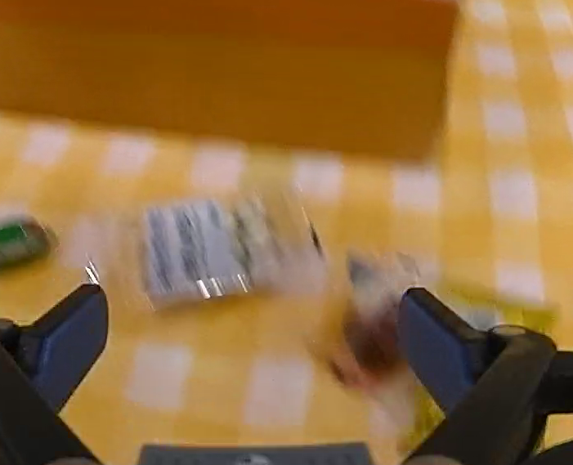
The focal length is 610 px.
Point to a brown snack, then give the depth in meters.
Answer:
(367, 337), 0.257 meters

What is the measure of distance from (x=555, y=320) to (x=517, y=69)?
0.643ft

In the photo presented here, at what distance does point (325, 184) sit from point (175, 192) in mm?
85

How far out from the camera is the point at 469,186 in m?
0.34

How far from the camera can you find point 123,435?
26.3cm

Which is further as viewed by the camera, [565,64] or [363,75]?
[565,64]

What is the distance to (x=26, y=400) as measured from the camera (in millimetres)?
72

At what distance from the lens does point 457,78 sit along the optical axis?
396 millimetres

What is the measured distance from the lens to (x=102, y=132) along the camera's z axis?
14.55 inches

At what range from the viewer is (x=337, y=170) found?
34.9 cm

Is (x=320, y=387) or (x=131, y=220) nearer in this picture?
(x=320, y=387)

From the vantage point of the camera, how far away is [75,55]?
0.32 metres

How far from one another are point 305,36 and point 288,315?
0.445 feet

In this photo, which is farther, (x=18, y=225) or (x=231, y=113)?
(x=231, y=113)

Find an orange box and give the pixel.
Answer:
(208, 60)

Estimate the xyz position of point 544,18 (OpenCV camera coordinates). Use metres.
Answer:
(0.209, -0.165, 0.437)

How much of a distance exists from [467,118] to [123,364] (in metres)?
0.25

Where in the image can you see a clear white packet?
[216,248]

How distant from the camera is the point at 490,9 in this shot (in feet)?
1.46

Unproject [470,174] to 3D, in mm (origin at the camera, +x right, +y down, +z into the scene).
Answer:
(107, -32, 345)
